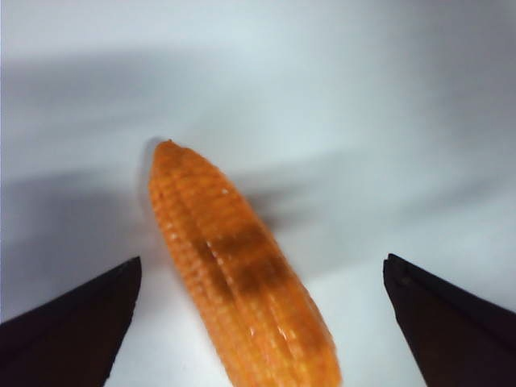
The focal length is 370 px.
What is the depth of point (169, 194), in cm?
15.5
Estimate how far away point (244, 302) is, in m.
0.143
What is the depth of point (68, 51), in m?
0.196
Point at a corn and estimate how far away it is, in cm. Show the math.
Location: (264, 322)
Opposite edges: (189, 293), (279, 250)
Span in pixels = sqrt((279 - 189)^2 + (293 - 250)^2) = 100 px
Actual span: about 4.2 cm
Depth = focal length * actual span / span in pixels = 370 * 4.2 / 100 = 15.5 cm
